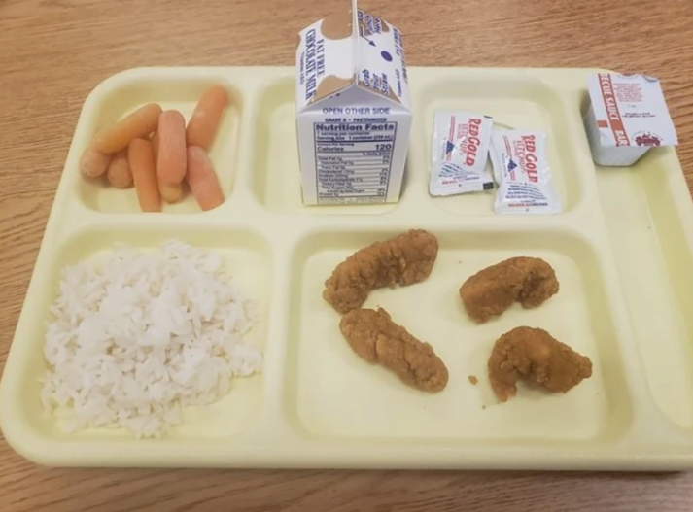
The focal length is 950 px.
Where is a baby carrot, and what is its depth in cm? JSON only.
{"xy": [171, 148], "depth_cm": 51.6}
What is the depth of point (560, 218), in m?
0.51
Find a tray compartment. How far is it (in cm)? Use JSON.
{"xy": [459, 342], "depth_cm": 48.5}
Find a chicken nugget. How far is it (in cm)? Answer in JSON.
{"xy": [381, 268], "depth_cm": 49.0}
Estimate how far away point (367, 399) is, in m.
0.47
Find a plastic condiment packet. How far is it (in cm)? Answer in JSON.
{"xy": [460, 153], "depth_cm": 53.1}
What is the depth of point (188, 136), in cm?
53.5
